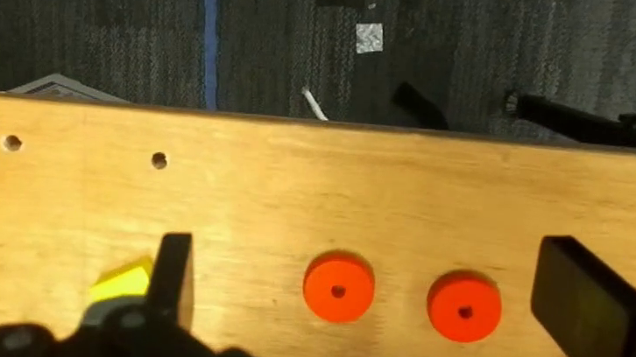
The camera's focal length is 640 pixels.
object width the holed round orange-red disc at (339, 275) (centimeters) = 3.6
the holed round orange-red disc at (339, 275) z-depth (centimeters) = 33.0
